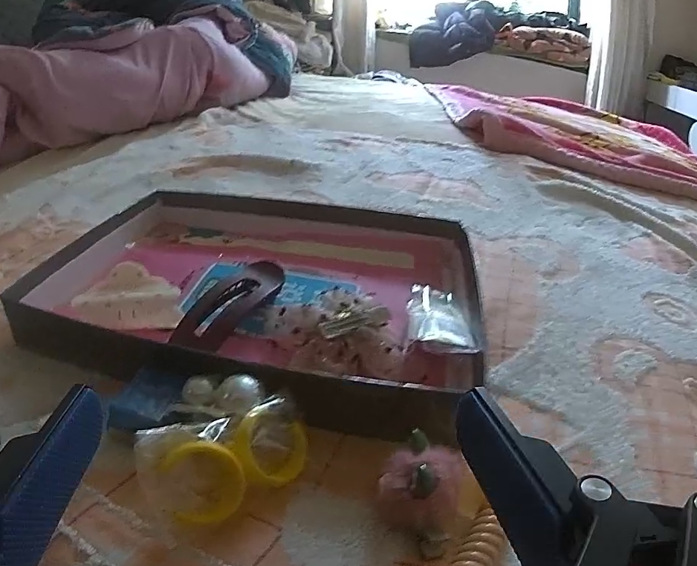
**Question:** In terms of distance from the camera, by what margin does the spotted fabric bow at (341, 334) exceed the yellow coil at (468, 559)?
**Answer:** about 108 mm

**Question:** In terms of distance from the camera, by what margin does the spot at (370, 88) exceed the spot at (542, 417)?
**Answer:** about 1203 mm

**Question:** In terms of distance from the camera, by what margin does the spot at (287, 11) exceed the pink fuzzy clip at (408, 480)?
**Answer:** about 2066 mm

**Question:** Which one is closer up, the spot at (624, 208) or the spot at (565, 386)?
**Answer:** the spot at (565, 386)

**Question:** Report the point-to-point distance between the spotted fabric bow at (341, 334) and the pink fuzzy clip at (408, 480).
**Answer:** about 105 mm

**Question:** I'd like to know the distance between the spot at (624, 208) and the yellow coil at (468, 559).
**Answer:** about 576 mm

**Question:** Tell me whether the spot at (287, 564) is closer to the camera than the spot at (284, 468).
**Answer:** yes

